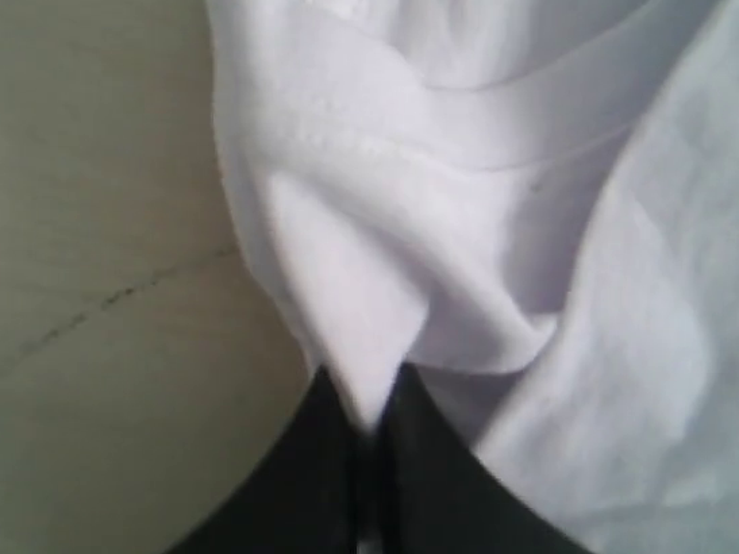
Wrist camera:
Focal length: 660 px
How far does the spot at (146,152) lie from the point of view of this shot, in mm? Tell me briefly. The distance between the lens and the spot at (146,152) is 125 millimetres.
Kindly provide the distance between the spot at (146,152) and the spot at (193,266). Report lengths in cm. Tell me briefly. The distance from the spot at (146,152) to the spot at (193,266) is 2.4 centimetres.
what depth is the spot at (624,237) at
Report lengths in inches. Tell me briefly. Looking through the camera, the spot at (624,237) is about 5.2 inches away.
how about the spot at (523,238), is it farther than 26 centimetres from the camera No
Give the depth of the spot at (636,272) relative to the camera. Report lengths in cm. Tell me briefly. The spot at (636,272) lies at roughly 13.3 centimetres from the camera.
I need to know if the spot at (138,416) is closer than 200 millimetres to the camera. Yes
